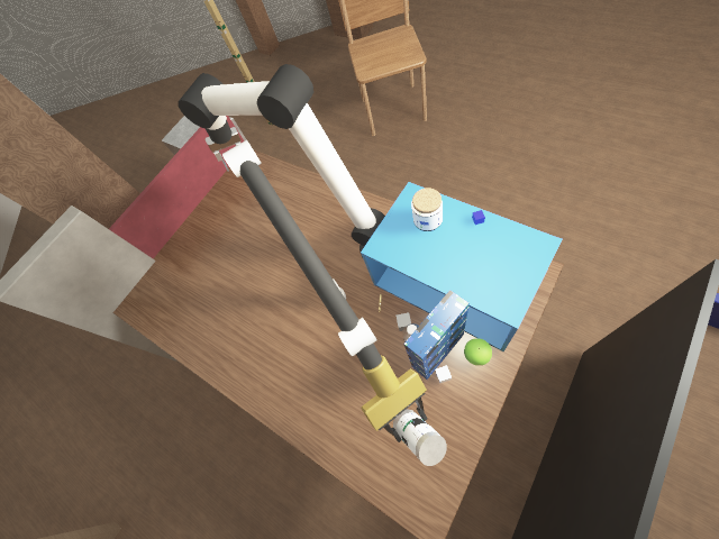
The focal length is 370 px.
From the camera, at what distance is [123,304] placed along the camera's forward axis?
61.17 inches

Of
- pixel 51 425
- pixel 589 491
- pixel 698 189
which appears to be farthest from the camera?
pixel 51 425

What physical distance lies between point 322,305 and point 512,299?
66.5 cm

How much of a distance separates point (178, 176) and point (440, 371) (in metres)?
1.31

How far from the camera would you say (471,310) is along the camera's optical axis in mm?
1242

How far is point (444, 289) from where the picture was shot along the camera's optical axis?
103.9 centimetres

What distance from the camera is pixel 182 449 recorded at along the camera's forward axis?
6.500 feet

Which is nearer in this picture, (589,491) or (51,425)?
(589,491)

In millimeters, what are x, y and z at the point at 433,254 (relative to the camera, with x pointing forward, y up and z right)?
(1092, 45, 216)

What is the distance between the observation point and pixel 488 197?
2284 millimetres

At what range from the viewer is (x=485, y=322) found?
1.22m

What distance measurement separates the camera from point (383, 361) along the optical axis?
2.547 ft

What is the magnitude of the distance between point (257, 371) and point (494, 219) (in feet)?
3.07

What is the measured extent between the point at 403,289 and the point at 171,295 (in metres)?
0.95

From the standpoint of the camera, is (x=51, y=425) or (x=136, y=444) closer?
(x=136, y=444)

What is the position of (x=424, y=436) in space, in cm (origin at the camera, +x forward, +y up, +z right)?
(76.0, -34.1, 13.2)

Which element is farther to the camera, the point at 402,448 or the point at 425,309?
the point at 425,309

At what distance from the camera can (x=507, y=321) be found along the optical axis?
96.6 centimetres

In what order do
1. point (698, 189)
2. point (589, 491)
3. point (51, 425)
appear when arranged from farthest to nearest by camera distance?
point (51, 425) > point (698, 189) > point (589, 491)

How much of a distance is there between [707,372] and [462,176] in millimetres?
1562

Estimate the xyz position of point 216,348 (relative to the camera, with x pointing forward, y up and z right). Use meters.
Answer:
(1.380, -0.294, -0.532)

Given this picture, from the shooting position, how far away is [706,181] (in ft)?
6.74

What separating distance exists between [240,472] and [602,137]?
9.286 ft
